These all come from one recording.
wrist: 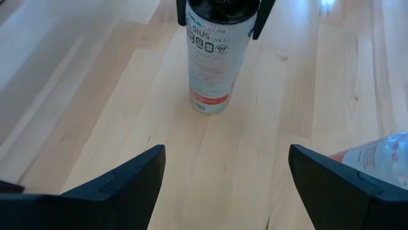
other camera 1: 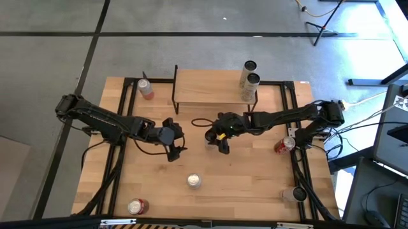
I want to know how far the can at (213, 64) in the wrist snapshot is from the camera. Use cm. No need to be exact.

about 18 centimeters

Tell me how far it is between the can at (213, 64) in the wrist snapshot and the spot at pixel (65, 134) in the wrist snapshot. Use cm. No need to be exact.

about 21 centimeters

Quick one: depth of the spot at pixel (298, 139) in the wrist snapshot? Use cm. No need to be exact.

about 28 centimeters

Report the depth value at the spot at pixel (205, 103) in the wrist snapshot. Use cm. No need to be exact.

about 25 centimeters

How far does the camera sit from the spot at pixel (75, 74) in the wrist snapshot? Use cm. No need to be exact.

about 29 centimeters

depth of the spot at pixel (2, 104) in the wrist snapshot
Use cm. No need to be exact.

about 27 centimeters

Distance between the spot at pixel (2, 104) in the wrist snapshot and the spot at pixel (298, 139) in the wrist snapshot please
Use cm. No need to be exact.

about 39 centimeters

